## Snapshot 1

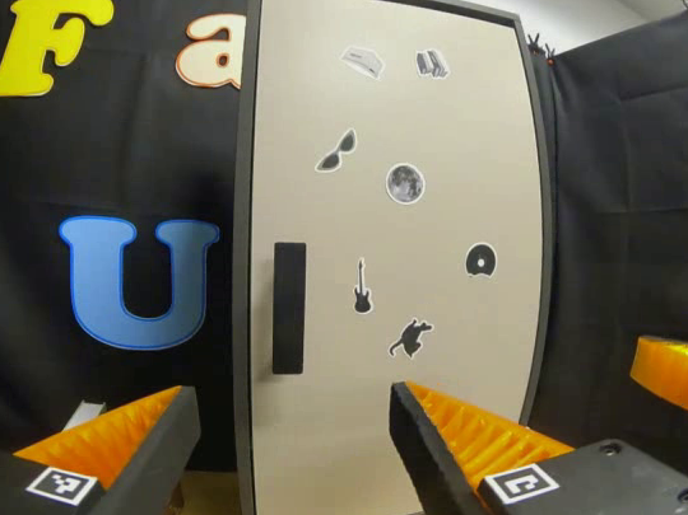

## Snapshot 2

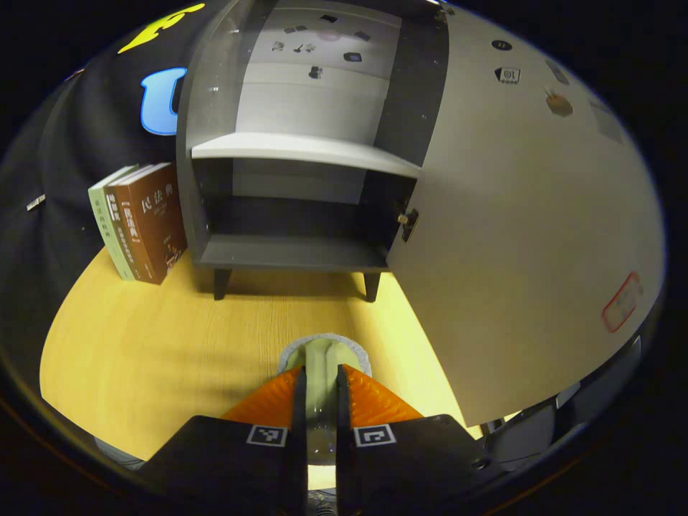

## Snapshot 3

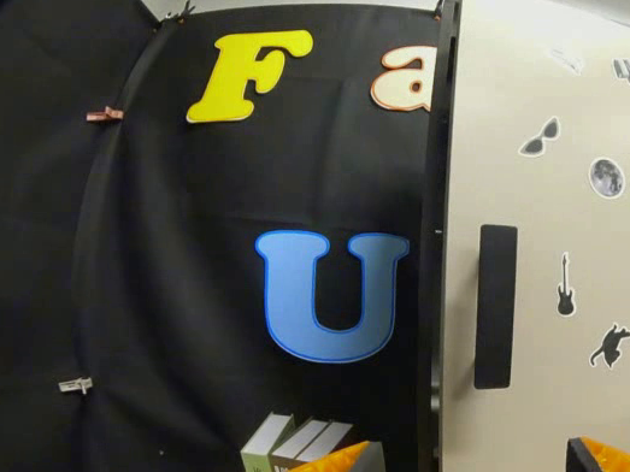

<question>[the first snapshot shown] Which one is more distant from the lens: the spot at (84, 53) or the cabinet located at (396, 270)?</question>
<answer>the spot at (84, 53)</answer>
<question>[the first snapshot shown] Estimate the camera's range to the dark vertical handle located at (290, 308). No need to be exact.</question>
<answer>0.37 meters</answer>
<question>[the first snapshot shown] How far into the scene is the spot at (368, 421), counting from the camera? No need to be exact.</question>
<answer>0.44 meters</answer>
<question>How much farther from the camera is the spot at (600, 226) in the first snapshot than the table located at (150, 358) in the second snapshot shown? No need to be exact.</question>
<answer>0.86 meters</answer>
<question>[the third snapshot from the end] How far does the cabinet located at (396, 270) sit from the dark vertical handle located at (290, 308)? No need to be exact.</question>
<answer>0.12 meters</answer>
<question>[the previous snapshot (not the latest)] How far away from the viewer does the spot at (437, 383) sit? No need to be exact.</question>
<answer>0.36 meters</answer>
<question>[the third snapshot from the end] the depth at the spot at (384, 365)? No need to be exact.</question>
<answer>0.43 meters</answer>
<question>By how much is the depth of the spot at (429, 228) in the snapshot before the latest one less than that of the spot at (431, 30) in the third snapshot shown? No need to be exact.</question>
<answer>0.58 meters</answer>
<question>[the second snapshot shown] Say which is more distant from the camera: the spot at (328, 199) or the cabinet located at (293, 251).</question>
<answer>the spot at (328, 199)</answer>
